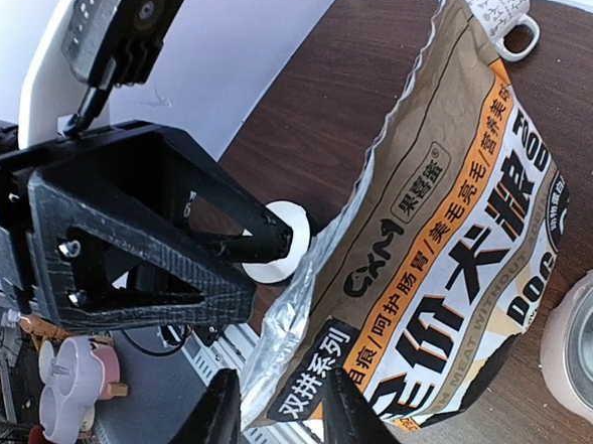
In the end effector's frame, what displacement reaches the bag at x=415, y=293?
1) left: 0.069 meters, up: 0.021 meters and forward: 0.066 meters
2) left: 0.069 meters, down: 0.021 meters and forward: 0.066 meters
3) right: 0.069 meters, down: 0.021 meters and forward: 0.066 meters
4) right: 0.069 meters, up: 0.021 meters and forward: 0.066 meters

3

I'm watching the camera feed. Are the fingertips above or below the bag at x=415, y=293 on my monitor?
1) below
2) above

1

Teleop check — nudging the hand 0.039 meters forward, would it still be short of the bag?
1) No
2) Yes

2

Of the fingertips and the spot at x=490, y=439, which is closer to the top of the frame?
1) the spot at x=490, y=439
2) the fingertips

2

